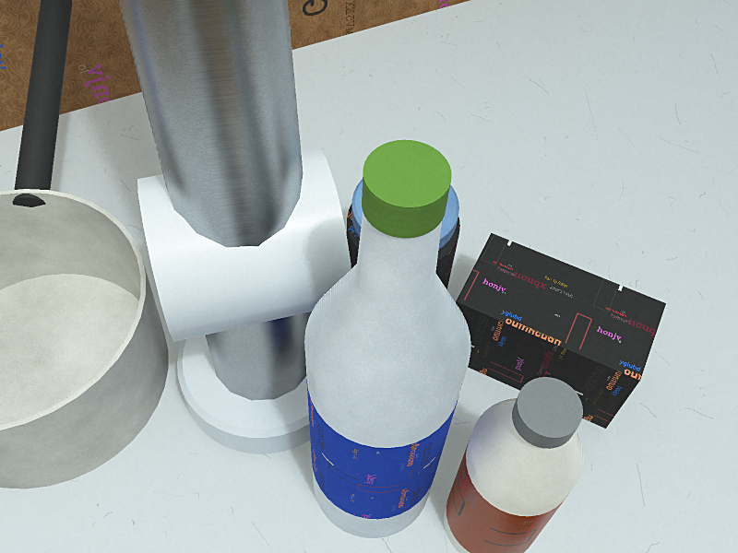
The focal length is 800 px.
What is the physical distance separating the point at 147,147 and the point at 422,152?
45.1 centimetres

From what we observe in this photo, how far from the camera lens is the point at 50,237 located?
1.833ft

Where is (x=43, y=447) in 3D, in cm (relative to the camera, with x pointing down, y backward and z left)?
(9.9, -46.3, 18.8)

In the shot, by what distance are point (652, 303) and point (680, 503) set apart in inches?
5.17

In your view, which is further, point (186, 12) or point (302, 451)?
point (302, 451)

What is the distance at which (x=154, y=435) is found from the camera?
0.532 m

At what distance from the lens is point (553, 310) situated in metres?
0.509

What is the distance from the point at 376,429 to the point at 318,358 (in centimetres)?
4.2

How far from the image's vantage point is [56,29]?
575mm

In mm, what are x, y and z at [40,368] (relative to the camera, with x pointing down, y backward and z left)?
(63, -551, 226)

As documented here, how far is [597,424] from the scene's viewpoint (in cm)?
54.6

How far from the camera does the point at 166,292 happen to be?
379 millimetres

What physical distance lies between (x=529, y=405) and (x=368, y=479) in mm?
98

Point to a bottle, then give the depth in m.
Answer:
(516, 469), 0.384 m

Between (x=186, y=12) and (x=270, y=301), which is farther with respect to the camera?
(x=270, y=301)

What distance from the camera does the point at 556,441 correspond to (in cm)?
36.2

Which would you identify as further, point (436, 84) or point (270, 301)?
point (436, 84)

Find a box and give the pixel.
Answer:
[557,326]

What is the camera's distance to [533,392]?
369mm
